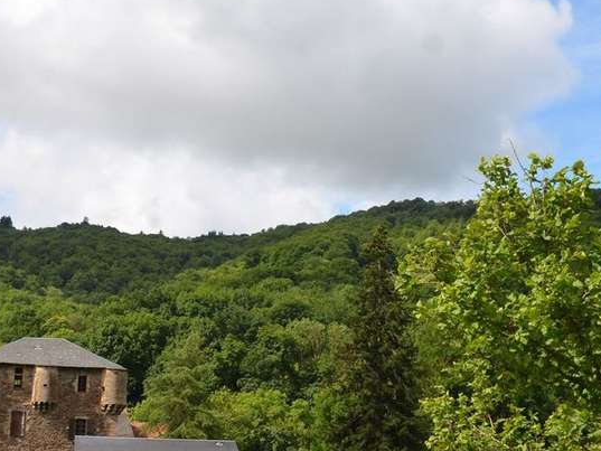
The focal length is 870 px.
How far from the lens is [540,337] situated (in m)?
6.51

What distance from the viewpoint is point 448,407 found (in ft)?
28.4

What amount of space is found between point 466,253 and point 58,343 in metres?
49.4

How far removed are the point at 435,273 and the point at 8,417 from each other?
46086 millimetres

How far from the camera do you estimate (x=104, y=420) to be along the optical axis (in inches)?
2023

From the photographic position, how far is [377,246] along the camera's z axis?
50.2 meters

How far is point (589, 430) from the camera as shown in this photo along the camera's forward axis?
27.5 feet

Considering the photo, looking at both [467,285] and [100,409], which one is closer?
[467,285]

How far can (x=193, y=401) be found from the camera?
71.1 meters

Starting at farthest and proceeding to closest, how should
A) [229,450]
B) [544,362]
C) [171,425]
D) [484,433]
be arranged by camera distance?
1. [171,425]
2. [229,450]
3. [484,433]
4. [544,362]

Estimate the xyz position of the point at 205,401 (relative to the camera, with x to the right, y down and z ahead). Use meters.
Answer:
(-7.86, 14.62, 73.25)

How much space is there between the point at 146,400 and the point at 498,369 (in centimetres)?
7055

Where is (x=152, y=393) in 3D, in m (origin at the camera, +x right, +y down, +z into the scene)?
(-12.46, 14.22, 74.76)

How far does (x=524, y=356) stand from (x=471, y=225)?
126 cm

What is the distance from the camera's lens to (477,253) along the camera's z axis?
23.3 feet

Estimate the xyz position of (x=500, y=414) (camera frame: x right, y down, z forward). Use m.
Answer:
(2.90, 2.73, 12.50)

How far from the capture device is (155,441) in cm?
4523

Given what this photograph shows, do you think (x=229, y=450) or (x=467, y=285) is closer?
(x=467, y=285)

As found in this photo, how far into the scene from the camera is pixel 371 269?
49973 mm

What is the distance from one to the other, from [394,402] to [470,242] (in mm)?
41401

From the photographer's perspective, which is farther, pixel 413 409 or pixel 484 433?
pixel 413 409

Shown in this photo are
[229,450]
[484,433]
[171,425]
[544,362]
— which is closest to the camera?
[544,362]

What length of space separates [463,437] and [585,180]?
121 inches
